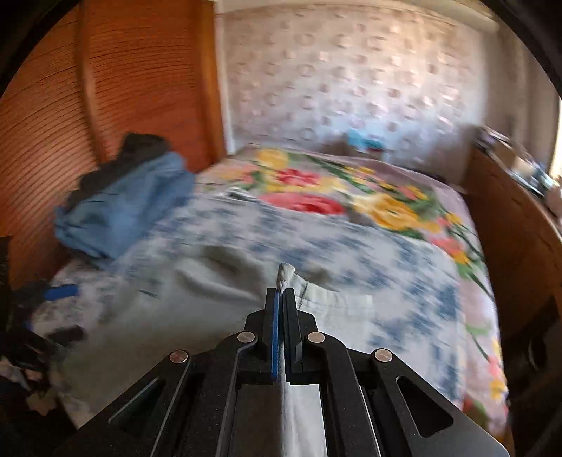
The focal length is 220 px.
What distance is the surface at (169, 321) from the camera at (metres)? Roughly 0.203 metres.
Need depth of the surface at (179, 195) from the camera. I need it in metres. It's 0.392 metres away.
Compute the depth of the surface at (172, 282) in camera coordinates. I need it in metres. That's 0.244 metres.
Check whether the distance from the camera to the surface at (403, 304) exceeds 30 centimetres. nope
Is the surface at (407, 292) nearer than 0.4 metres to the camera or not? yep
